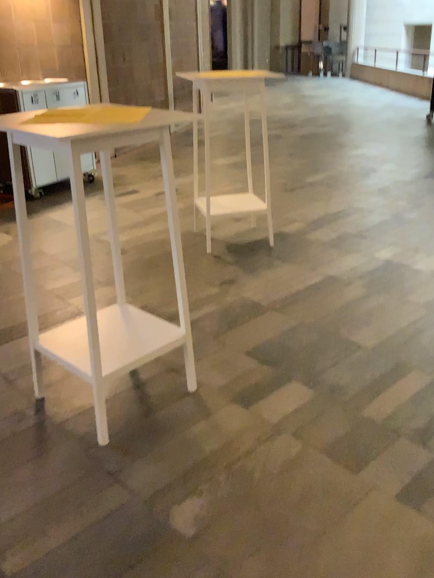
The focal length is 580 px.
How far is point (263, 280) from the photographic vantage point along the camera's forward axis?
143 inches

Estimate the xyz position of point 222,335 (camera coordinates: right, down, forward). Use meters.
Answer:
(0.03, 0.24, 3.00)

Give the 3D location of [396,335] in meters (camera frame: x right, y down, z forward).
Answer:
(0.92, 0.24, 2.94)

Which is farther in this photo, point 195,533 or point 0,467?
point 0,467

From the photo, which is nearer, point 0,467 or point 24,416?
point 0,467

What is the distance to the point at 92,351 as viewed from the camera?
2.14 m

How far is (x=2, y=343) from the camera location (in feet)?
9.87

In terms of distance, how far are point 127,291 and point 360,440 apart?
190 centimetres

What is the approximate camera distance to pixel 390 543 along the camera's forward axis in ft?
5.85

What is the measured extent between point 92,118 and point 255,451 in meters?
1.35

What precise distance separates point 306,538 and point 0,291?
99.8 inches

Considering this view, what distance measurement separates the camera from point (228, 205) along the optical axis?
3987 millimetres

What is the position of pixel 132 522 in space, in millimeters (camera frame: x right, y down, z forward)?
(-271, 755, 1904)

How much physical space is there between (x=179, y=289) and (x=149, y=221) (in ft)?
8.67

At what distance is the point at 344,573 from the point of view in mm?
1697

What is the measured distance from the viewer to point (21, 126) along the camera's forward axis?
6.70 ft

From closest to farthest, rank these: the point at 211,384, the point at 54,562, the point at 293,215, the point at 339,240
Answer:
the point at 54,562 < the point at 211,384 < the point at 339,240 < the point at 293,215

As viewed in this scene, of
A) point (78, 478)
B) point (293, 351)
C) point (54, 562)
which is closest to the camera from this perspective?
point (54, 562)

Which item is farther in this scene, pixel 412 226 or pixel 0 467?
pixel 412 226

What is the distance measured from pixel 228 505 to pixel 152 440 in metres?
0.45

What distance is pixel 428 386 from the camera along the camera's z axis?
2.52m

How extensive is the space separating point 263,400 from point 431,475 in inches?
29.0

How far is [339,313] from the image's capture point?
10.4ft
